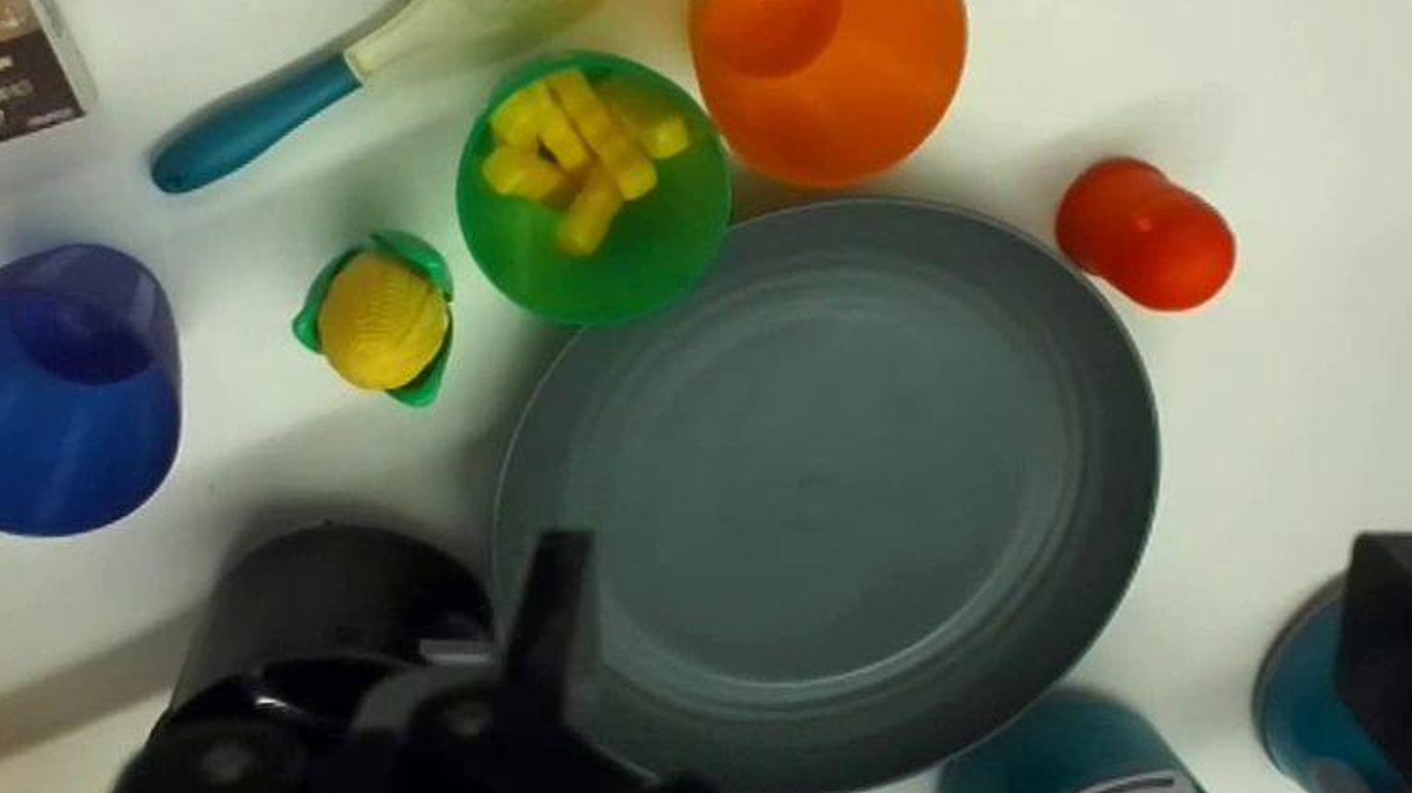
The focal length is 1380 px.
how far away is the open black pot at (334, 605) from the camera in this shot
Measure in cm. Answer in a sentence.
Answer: The distance between the lens and the open black pot at (334, 605) is 44.2 cm.
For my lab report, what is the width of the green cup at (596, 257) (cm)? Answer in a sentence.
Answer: The green cup at (596, 257) is roughly 7.9 cm across.
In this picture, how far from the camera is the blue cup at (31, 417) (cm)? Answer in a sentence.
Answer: Relative to the camera, the blue cup at (31, 417) sits at a depth of 43.9 cm.
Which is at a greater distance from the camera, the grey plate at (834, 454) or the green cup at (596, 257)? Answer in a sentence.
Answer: In this photo, of the grey plate at (834, 454) and the green cup at (596, 257), the more distant one is the grey plate.
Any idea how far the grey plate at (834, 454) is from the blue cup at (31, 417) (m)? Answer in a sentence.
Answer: The 3D distance between the grey plate at (834, 454) and the blue cup at (31, 417) comes to 0.278 m.
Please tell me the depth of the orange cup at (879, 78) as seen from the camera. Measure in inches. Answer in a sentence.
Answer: From where the picture was taken, the orange cup at (879, 78) is about 16.9 in away.
